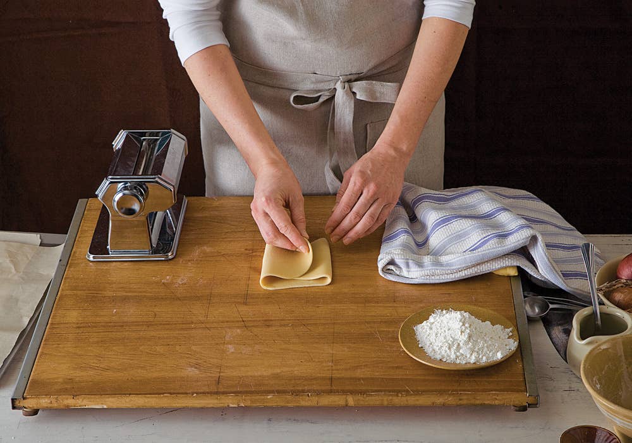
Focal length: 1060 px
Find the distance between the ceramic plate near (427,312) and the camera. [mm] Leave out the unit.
1660
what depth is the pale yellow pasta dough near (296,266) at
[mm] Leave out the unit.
1767
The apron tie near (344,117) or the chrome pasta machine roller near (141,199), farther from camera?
apron tie
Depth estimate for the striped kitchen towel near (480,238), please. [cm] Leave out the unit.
175
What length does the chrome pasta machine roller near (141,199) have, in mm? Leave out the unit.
228
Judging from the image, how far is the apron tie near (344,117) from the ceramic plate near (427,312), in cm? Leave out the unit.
50
